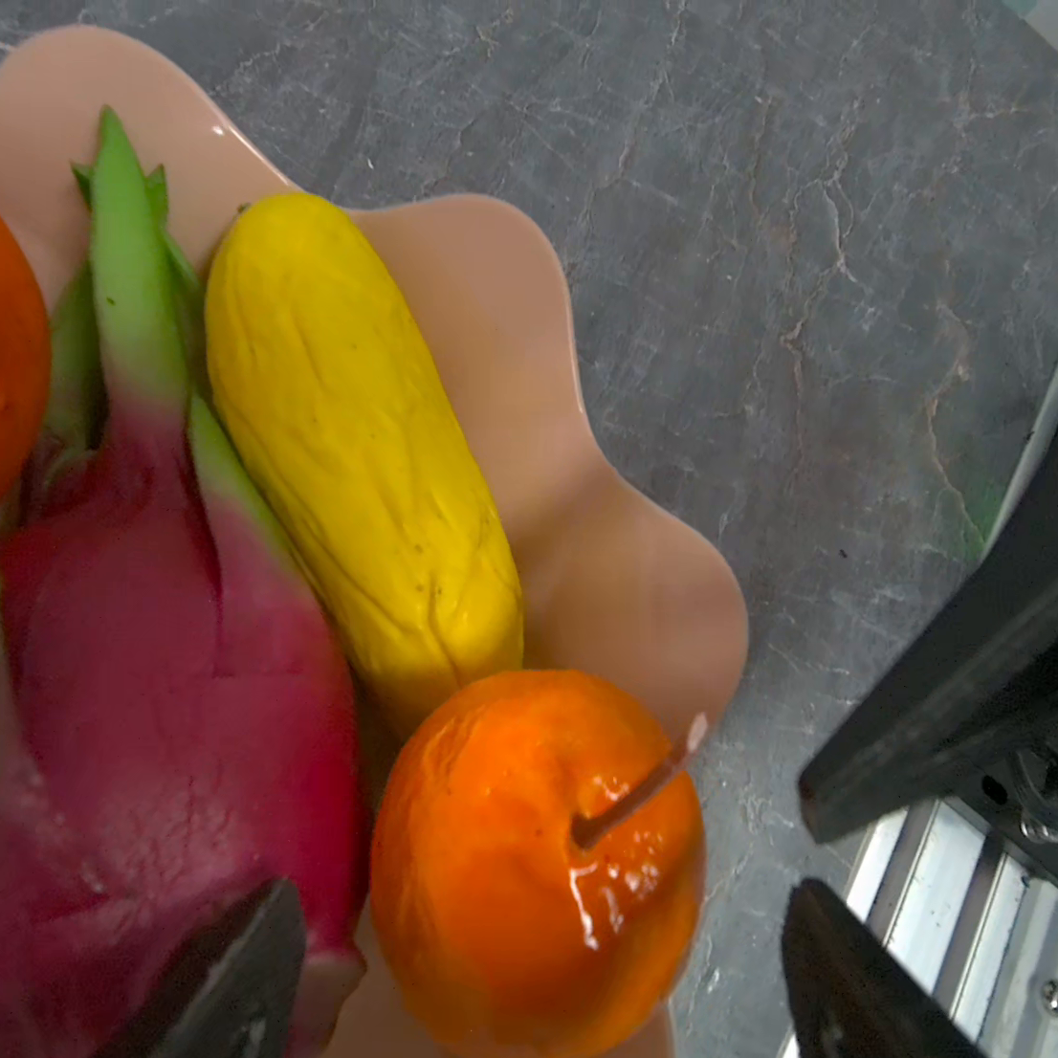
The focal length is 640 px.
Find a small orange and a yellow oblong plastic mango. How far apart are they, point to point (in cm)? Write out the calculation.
Small orange: pixel (535, 935), depth: about 10.1 cm
Yellow oblong plastic mango: pixel (330, 400), depth: about 12.9 cm
Difference across the image: about 9.4 cm
Depth difference = 12.9 - 10.1 = 2.8 cm
Total distance = sqrt(difference across the image^2 + depth difference^2) = sqrt(9.4^2 + 2.8^2) = 9.8 cm
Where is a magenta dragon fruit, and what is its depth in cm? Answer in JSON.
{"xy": [81, 762], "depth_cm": 8.8}
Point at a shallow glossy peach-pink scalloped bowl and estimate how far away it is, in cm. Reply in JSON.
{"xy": [636, 611], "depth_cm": 15.4}
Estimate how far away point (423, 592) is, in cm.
13.5
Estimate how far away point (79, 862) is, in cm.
8.4
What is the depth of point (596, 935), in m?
0.101
